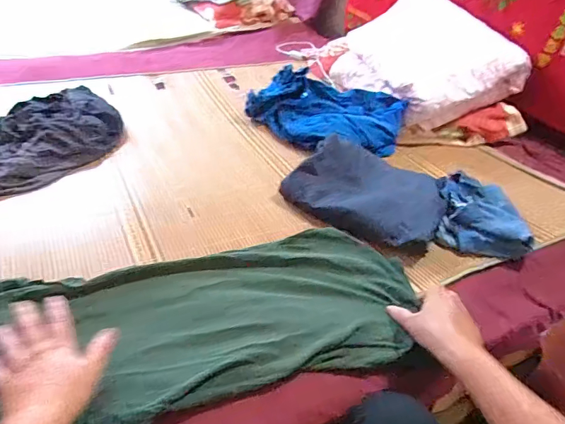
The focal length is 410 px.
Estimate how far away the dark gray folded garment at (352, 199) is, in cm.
84.2
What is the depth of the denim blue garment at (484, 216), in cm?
79.3
